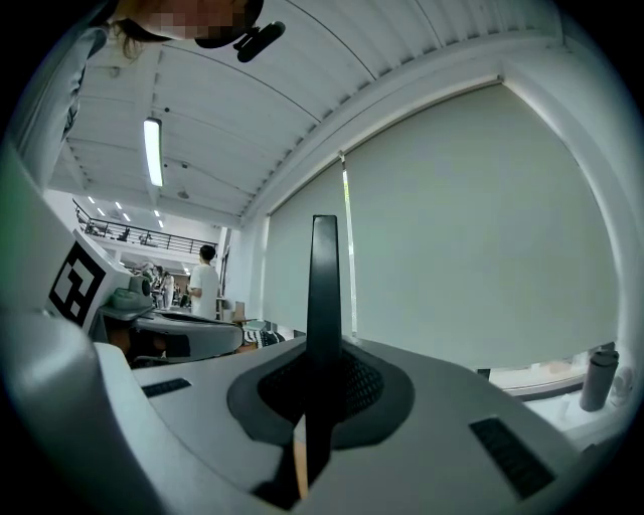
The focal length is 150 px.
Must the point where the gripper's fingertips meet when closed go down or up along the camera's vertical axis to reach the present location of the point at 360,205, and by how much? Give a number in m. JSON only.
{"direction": "up", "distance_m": 0.535}

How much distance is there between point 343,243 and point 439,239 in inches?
30.60

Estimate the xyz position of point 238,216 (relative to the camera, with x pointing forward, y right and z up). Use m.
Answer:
(3.354, -2.090, 1.048)

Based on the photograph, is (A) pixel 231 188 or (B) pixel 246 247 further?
(B) pixel 246 247

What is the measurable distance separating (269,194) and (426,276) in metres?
2.523

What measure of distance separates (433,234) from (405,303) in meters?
0.481

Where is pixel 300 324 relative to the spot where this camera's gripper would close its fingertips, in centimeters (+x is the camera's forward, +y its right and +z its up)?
(152.2, -26.6, -68.1)

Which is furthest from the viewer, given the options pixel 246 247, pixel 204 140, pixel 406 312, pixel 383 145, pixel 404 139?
pixel 246 247

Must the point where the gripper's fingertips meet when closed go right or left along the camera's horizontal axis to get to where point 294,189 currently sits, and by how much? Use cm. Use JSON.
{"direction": "left", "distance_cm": 44.4}

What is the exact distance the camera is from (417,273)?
889 mm

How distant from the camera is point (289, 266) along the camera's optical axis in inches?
77.31

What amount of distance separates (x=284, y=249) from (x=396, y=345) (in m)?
1.784

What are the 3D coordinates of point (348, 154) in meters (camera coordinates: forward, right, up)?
(1.499, 0.272, 1.186)

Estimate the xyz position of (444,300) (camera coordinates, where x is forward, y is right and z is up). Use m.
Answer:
(0.745, 0.707, -0.241)

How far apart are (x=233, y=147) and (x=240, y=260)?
6.975 feet

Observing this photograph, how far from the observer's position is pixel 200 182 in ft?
6.847

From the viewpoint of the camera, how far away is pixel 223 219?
10.260 ft

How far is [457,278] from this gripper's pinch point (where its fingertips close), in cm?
98.4

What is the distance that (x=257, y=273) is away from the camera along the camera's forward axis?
97.57 inches

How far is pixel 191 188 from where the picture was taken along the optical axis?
216.6 centimetres

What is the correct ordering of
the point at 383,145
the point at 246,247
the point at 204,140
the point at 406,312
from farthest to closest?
the point at 246,247 > the point at 204,140 > the point at 383,145 > the point at 406,312

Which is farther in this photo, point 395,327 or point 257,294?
point 257,294

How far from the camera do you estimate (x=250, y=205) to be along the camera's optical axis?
2866mm

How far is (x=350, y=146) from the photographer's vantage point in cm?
143.3

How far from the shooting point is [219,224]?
3127mm

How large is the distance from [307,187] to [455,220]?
1.779 metres

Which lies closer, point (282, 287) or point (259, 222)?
point (282, 287)
